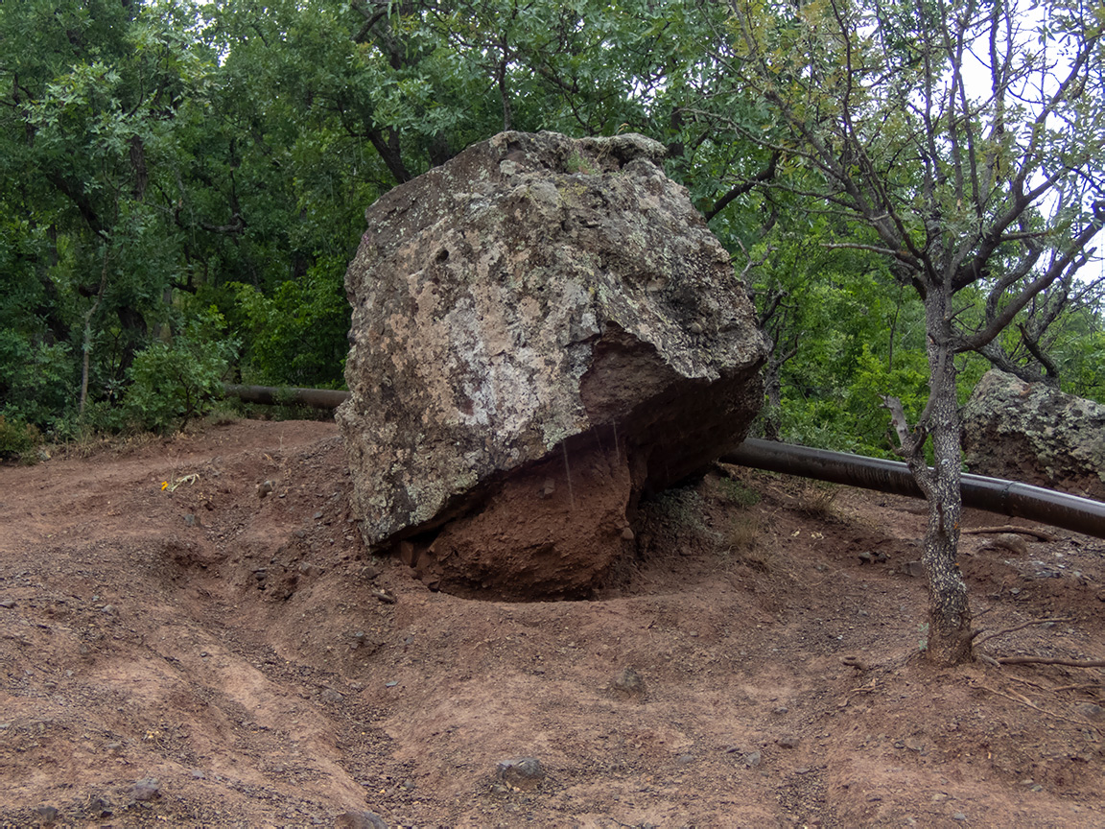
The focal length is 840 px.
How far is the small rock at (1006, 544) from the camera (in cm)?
566.8
